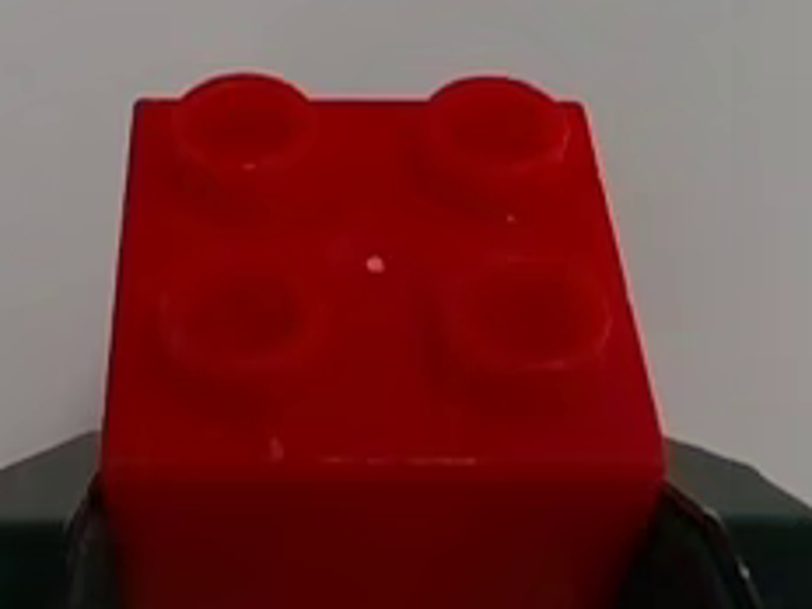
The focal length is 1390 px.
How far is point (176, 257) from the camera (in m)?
0.09
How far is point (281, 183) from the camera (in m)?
0.09
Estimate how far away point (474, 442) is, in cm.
7.6
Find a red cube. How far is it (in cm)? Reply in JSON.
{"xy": [376, 411], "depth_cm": 7.7}
